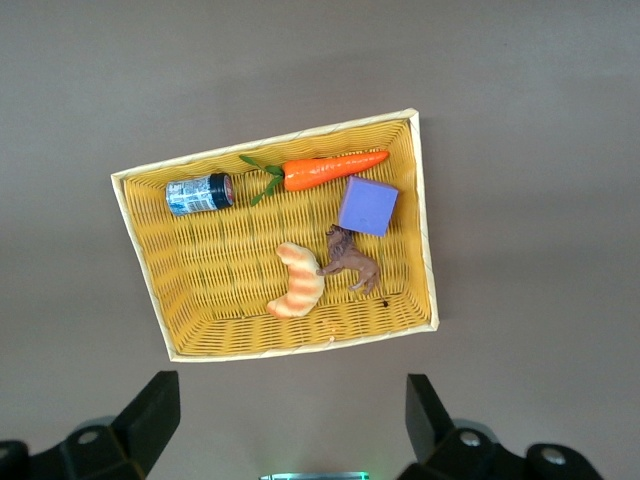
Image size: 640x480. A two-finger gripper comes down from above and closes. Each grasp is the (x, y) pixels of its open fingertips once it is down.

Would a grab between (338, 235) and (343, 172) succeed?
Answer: No

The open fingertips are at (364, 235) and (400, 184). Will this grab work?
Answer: Yes

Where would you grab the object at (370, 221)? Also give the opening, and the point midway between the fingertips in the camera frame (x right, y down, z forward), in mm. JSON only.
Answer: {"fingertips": [[336, 197], [396, 211]], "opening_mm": 82, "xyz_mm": [58, -49, 515]}

